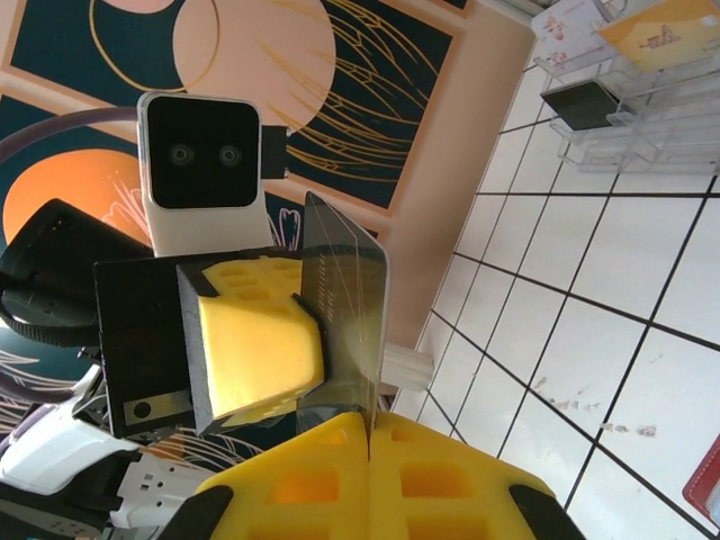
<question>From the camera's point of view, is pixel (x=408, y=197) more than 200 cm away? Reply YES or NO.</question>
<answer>NO</answer>
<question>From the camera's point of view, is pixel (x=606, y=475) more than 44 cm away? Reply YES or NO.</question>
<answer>NO</answer>
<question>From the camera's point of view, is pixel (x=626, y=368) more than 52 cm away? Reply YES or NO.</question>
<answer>NO</answer>
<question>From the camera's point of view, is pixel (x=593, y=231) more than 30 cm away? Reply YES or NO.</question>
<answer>YES</answer>
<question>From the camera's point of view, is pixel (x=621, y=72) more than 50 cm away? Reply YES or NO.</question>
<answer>NO</answer>
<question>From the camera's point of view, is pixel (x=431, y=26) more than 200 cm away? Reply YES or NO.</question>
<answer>NO</answer>
